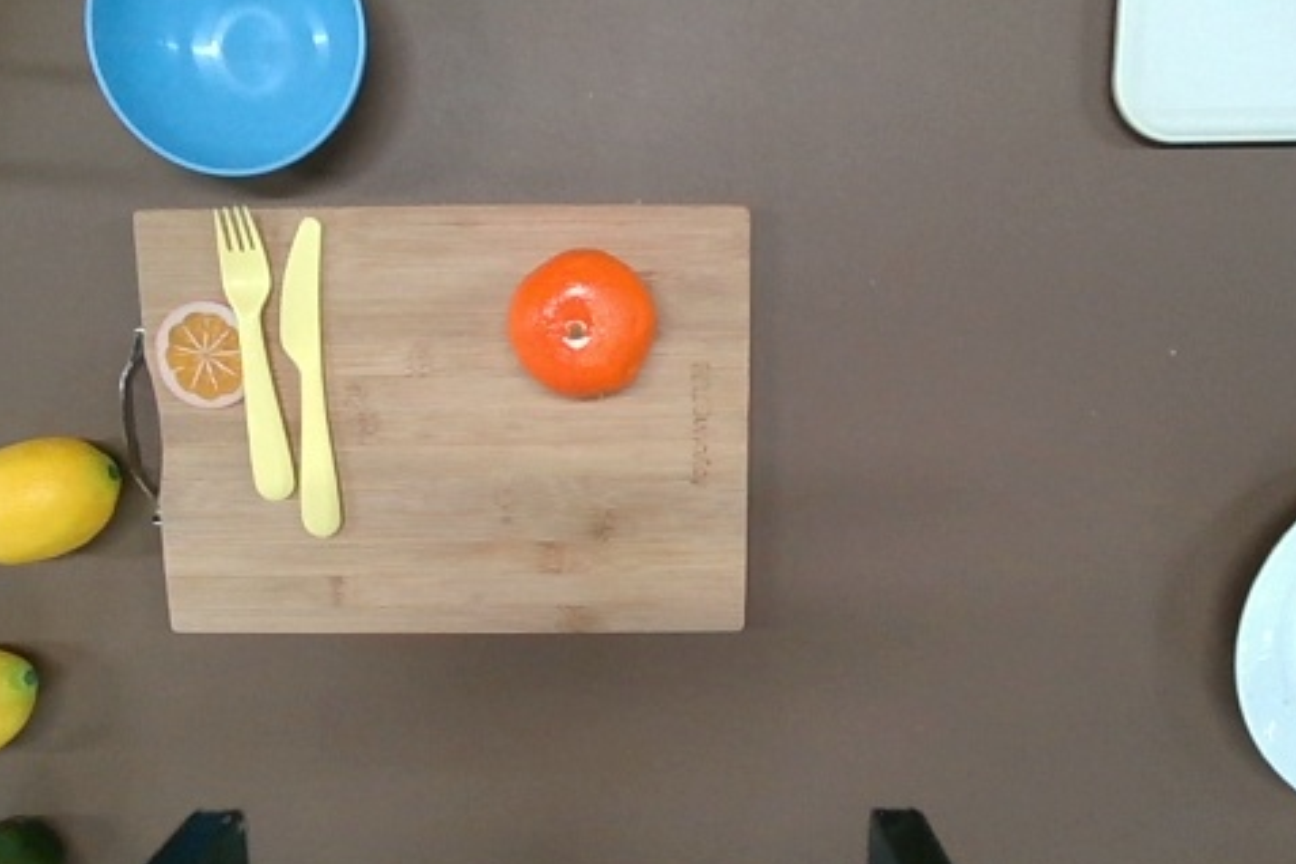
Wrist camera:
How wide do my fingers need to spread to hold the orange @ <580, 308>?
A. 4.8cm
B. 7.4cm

B

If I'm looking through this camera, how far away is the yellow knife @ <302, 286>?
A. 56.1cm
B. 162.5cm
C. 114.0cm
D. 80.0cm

A

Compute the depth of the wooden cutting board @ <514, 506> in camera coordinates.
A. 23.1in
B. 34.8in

A

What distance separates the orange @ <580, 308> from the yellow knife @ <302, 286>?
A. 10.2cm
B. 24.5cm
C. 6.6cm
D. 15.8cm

D

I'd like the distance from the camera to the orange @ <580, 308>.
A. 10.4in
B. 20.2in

B

